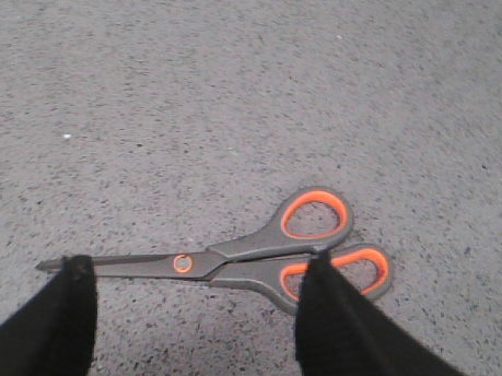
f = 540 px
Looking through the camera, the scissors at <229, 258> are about 31 cm away.
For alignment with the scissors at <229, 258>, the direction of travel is right.
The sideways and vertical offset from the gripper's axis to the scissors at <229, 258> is 2 cm right and 10 cm down.
